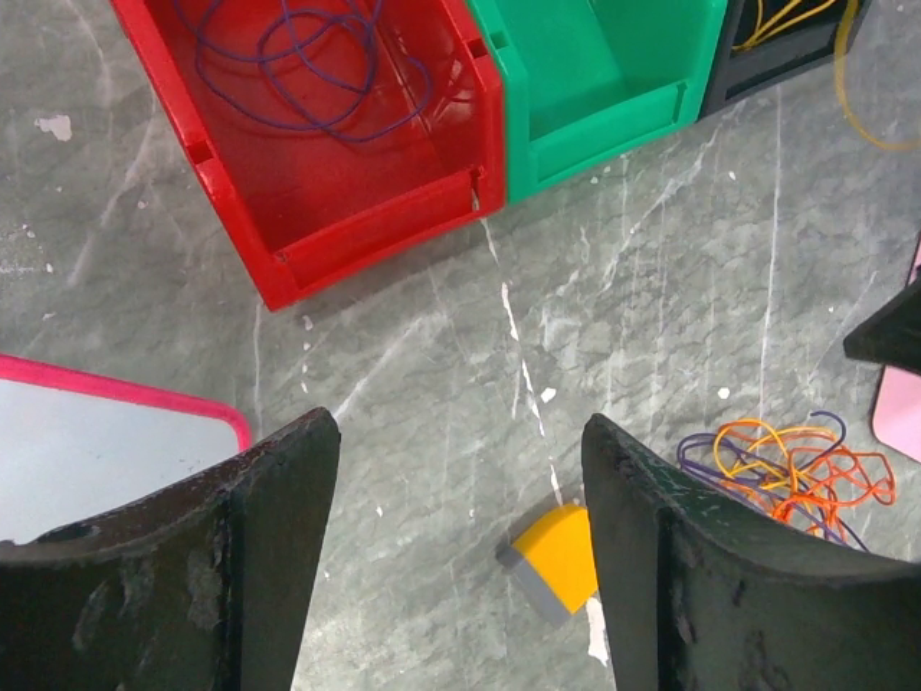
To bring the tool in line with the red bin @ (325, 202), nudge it left.
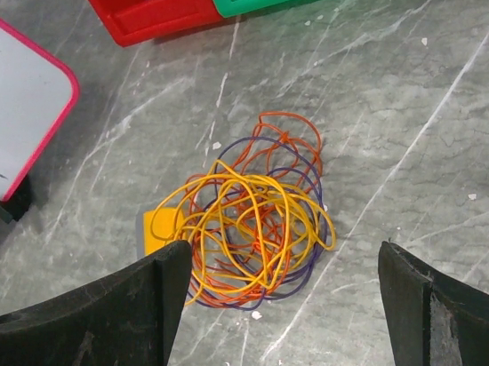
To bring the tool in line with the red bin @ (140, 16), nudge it left.
